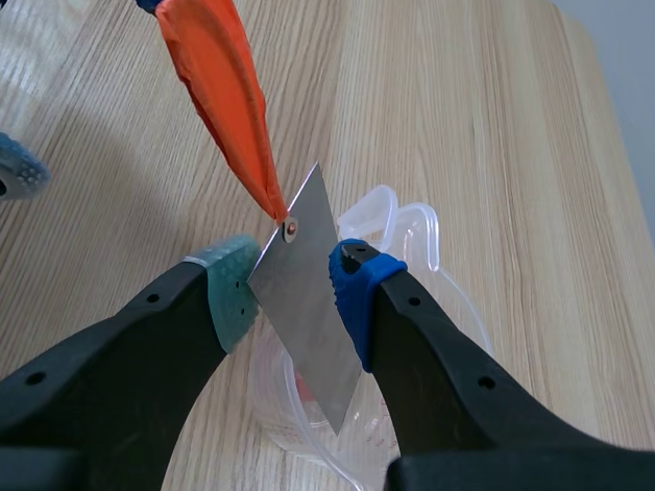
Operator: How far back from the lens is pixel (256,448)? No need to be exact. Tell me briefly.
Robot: The camera is 20 centimetres from pixel (256,448).
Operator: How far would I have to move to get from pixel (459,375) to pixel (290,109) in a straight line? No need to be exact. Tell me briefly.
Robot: I'd say 26 centimetres.
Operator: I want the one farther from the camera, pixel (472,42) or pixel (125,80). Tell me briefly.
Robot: It would be pixel (472,42).
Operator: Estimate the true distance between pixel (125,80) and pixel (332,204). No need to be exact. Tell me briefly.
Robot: They're about 15 centimetres apart.
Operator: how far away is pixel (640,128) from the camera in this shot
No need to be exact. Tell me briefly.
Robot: Pixel (640,128) sits about 68 centimetres away.
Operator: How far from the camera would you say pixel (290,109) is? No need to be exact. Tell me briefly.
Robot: Roughly 29 centimetres from the viewpoint.
